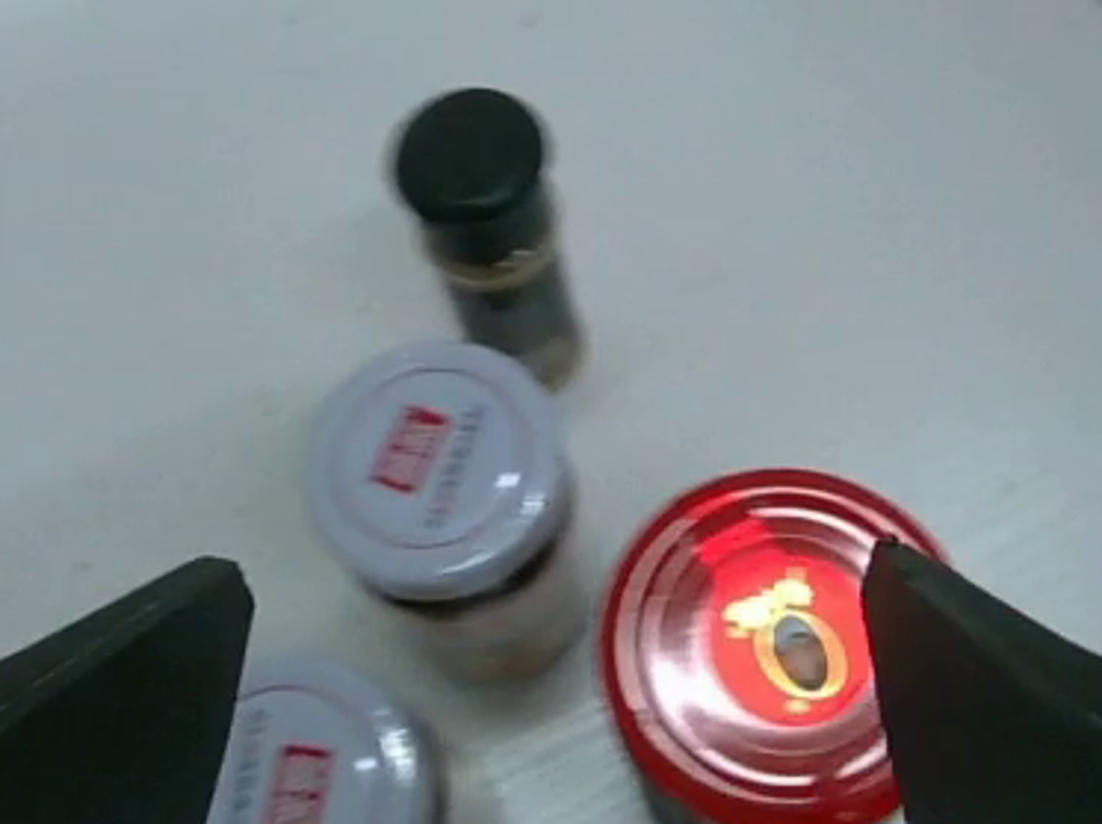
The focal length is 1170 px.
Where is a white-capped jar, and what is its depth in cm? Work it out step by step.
Pixel: (438, 479)
Endpoints: (317, 528), (572, 498)
Size in the image = √((572 − 317)² + (528 − 498)²) = 257 px
Real size ≈ 5.9 cm
Depth = focal length × real size / size in the image = 1170 × 5.9 / 257 = 26.9 cm
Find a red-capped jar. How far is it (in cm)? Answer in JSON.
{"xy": [734, 639], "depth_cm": 21.5}
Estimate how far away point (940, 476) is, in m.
0.355
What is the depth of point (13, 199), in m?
0.439
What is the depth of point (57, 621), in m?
0.364
